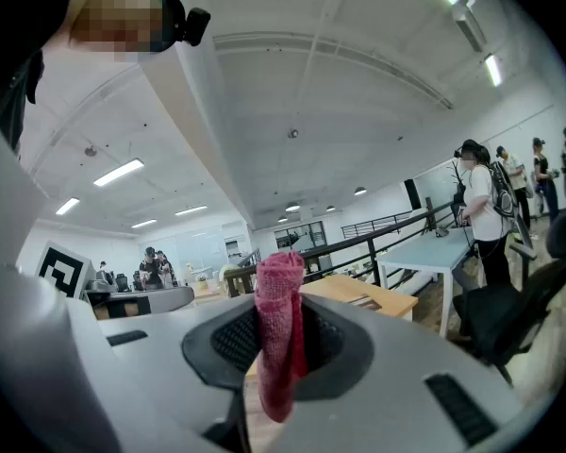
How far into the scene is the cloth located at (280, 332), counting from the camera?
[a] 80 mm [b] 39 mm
a
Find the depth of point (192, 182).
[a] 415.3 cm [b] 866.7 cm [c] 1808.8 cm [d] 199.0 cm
a
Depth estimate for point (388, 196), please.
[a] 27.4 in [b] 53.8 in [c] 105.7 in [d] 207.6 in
d
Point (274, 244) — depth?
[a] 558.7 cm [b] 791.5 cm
b
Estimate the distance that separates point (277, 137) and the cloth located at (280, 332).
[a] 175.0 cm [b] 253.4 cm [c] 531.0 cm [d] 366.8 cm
d
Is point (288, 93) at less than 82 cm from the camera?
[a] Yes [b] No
b
